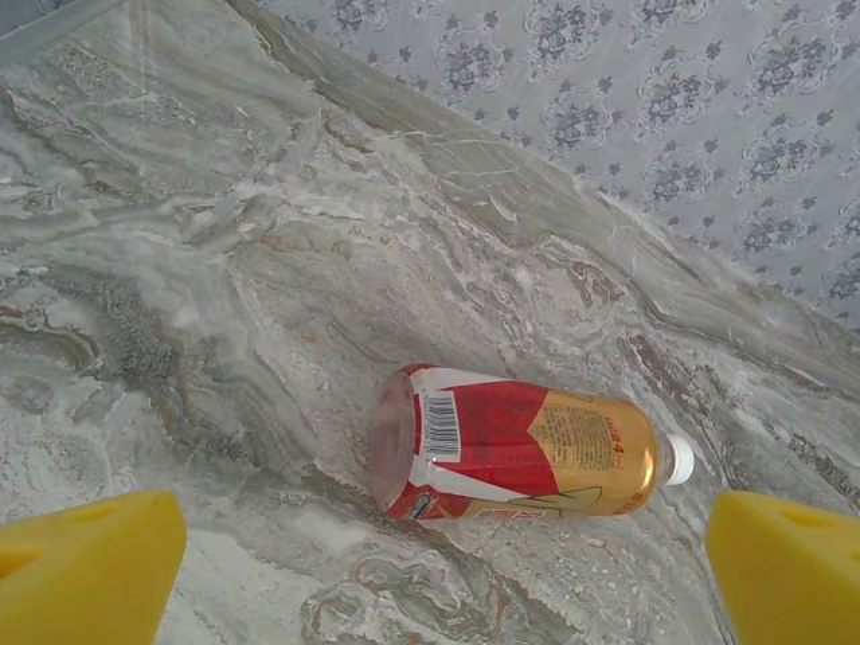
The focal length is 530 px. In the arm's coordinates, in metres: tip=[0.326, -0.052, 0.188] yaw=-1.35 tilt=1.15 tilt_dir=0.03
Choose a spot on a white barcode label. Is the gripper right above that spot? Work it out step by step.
White barcode label: at (440, 442)
Going straight down, the gripper lands at: (278, 638)
Error right in the picture ≈ 0.043 m
Error up in the picture ≈ 0.068 m
Picture right, in the arm's axes = (cos(yaw), sin(yaw)) = (cos(-1.35), sin(-1.35)) = (0.219, -0.976)
Picture up, in the arm's axes = (-sin(yaw), cos(yaw)) = (0.976, 0.219)
Move = error right · picture right + error up · picture up = 0.043 · (0.219, -0.976) + 0.068 · (0.976, 0.219) = (0.076, -0.027) m
New position = tip + move = (0.326, -0.052) + (0.076, -0.027) = (0.402, -0.079) m
Distance to move = √(0.076² + (-0.027)²) = 0.081 m
Lined up (within 0.02 m)? 0.081 ≥ 0.02, so no
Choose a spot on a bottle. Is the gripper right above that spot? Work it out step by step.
Bottle: at (466, 444)
Going straight down, the gripper lands at: (278, 638)
Error right in the picture ≈ 0.056 m
Error up in the picture ≈ 0.070 m
Picture right, in the arm's axes = (cos(yaw), sin(yaw)) = (cos(-1.35), sin(-1.35)) = (0.219, -0.976)
Picture up, in the arm's axes = (-sin(yaw), cos(yaw)) = (0.976, 0.219)
Move = error right · picture right + error up · picture up = 0.056 · (0.219, -0.976) + 0.070 · (0.976, 0.219) = (0.081, -0.039) m
New position = tip + move = (0.326, -0.052) + (0.081, -0.039) = (0.407, -0.091) m
Distance to move = √(0.081² + (-0.039)²) = 0.090 m
Lined up (within 0.02 m)? 0.090 ≥ 0.02, so no
